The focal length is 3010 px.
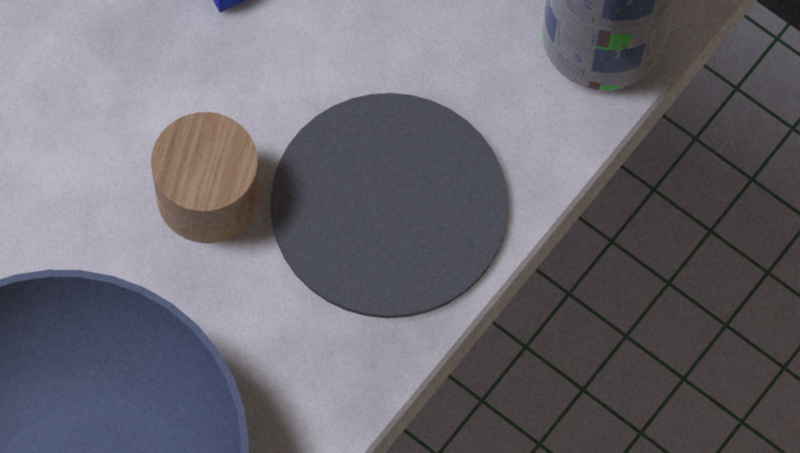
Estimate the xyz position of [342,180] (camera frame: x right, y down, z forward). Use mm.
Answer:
(-24, -19, 1267)

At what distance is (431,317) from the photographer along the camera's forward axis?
125.0 cm

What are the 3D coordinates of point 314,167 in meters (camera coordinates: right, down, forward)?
(-0.036, -0.025, 1.268)

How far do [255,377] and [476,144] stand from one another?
0.452ft

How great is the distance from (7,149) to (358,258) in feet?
0.515

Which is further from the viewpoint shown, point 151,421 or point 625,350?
point 625,350

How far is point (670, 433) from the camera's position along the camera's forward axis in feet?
6.981

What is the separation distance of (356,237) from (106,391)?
4.83 inches

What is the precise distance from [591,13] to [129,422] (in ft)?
0.822

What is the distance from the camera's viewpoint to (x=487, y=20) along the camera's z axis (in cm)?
129.8

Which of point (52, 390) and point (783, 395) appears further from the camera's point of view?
point (783, 395)

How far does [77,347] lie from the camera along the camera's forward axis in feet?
4.018

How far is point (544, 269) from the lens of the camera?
2.169 meters

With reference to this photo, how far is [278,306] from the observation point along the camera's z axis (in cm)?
125.1

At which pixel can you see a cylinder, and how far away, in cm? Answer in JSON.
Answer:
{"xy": [206, 176], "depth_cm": 122.9}

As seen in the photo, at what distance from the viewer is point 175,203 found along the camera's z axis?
122.5 cm

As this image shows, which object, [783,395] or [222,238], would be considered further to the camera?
[783,395]

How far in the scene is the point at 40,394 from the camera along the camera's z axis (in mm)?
1230
